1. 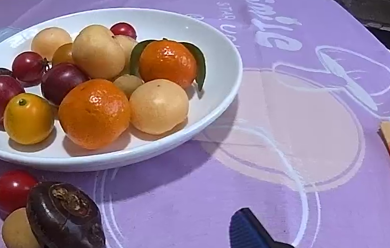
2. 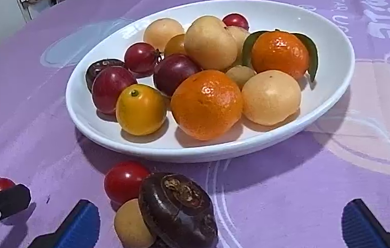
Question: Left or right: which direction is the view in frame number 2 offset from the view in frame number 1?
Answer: Left.

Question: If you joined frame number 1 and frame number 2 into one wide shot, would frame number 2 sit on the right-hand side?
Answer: No.

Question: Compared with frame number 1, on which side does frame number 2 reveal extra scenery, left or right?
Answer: Left.

